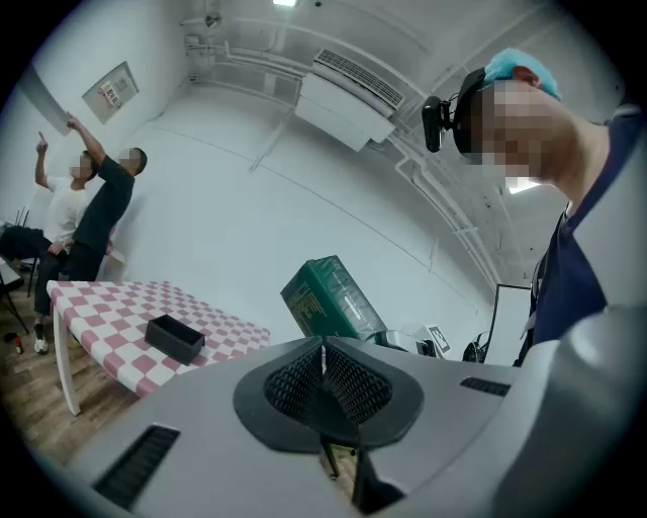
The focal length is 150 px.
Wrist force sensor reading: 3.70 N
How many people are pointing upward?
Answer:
Two people are pointing upward.
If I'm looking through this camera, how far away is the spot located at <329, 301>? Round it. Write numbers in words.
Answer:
Sixteen centimetres.
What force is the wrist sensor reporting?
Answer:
3.70 N
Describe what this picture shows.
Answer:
A wide-angle view of a white room shows a checkered table with a dark open box on it, a green box, two people at the left with raised arms, and a person in a blue hair cover and head-mounted gear close by on the right.
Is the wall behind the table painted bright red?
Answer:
No, the wall is white.
